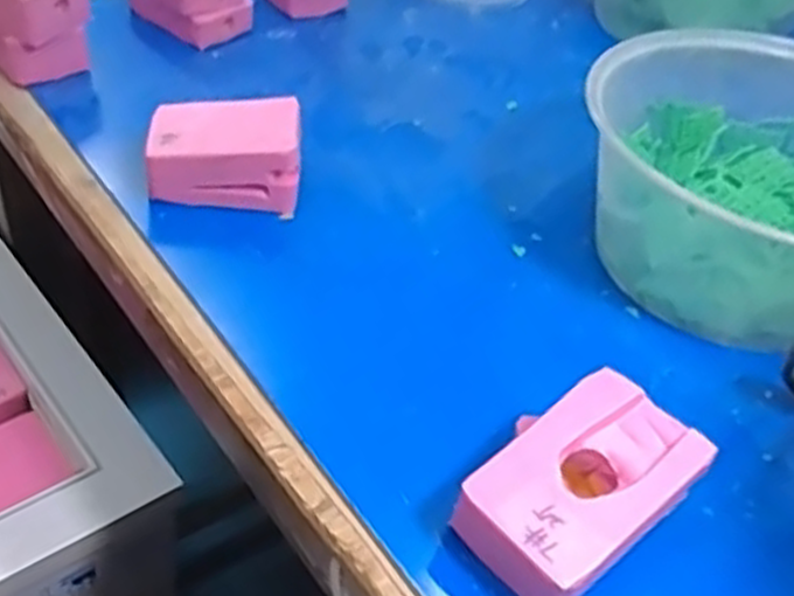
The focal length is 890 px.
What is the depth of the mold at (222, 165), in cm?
42.9
